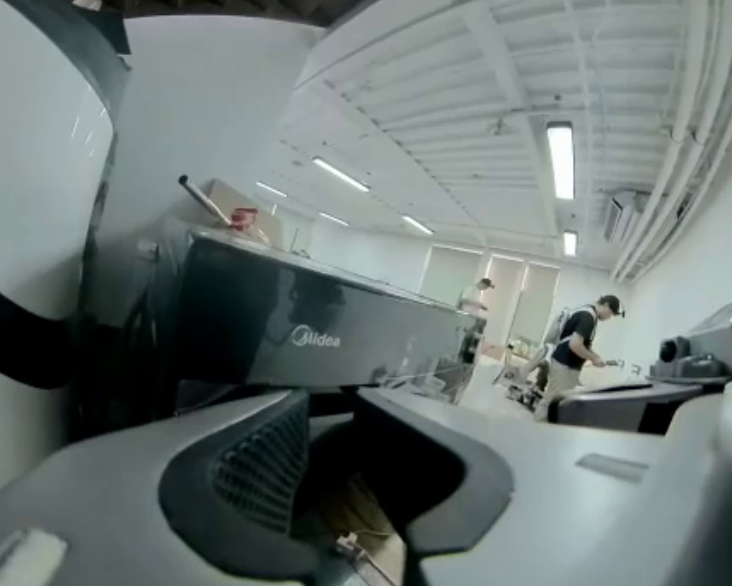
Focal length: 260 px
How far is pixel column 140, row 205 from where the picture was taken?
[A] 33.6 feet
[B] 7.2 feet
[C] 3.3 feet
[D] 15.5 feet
C

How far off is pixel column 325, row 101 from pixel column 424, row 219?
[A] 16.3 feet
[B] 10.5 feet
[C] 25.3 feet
B

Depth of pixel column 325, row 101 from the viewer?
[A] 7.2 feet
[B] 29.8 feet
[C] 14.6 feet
A

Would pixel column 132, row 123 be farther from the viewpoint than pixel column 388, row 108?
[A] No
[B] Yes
A

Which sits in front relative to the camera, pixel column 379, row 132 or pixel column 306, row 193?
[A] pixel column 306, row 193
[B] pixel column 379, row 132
B

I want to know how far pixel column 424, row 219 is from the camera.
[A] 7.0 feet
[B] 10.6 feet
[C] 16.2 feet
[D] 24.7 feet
C

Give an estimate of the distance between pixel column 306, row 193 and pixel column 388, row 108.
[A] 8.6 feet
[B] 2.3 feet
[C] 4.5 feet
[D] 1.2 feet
A

